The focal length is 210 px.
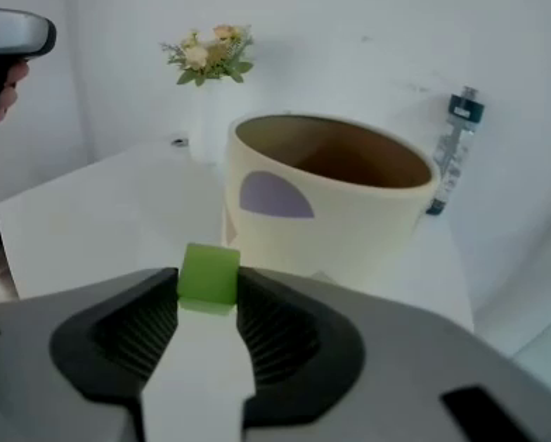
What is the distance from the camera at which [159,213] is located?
324 millimetres

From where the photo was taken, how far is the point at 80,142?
93.3 centimetres

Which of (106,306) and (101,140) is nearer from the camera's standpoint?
(106,306)

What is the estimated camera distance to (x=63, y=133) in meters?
0.797

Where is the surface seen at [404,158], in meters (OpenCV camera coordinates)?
(0.124, -0.052, 0.194)

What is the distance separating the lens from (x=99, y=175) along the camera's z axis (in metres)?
0.360

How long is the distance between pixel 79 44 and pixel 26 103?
18.63 inches

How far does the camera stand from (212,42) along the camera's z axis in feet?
1.003

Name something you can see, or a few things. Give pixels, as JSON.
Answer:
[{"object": "green block", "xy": [208, 276]}, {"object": "container", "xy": [333, 194]}]

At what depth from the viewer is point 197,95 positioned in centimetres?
37.6

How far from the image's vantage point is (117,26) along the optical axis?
443 millimetres

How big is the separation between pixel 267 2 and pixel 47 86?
4.274 ft

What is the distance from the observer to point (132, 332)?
2.57 inches

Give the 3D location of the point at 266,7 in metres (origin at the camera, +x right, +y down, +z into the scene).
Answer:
(0.017, -0.479, 0.344)

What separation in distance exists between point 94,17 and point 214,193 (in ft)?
3.493

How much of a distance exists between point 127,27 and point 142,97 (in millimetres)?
301

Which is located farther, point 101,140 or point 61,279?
point 101,140

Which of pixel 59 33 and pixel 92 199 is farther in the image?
pixel 59 33
